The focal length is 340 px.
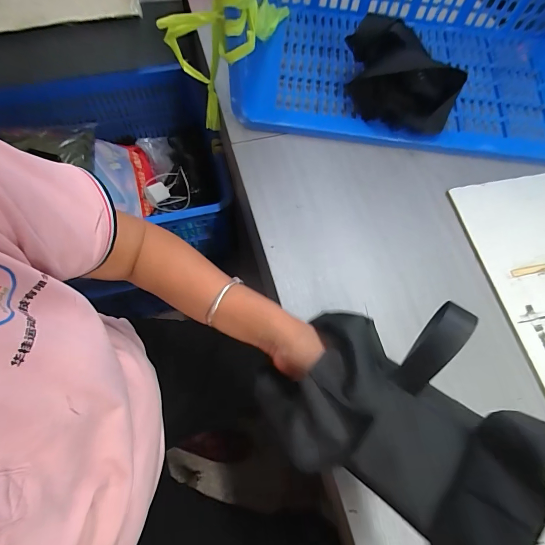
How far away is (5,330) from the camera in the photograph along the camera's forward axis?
20.4 cm

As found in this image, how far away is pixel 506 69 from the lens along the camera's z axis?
0.64 m

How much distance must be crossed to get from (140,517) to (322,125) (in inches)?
23.36

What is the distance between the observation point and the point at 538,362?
1.464 ft

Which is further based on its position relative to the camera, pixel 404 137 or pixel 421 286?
pixel 404 137

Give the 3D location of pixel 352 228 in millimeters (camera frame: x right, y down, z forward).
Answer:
(121, -67, 515)

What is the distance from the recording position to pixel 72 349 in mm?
256

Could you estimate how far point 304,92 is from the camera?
60.1 centimetres

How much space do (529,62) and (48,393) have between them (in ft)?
2.94

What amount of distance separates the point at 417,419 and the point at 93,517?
304 millimetres

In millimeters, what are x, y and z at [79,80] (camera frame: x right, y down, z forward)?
(-447, -445, 782)

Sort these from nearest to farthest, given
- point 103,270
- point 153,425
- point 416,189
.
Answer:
1. point 103,270
2. point 153,425
3. point 416,189

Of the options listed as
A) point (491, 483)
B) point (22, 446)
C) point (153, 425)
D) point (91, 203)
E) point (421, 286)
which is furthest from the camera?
point (421, 286)

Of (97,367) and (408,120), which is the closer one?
(97,367)

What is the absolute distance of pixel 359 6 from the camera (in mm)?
641

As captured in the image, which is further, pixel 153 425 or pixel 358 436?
pixel 153 425

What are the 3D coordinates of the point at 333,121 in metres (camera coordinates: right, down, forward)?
(0.100, -0.249, 0.562)

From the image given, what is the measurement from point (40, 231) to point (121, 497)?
262mm

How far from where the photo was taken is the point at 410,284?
0.48 m

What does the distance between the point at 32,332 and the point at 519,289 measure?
0.57 meters

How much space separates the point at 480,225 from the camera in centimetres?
52.0

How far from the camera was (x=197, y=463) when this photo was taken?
1.01 metres

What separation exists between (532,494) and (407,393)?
0.10 metres
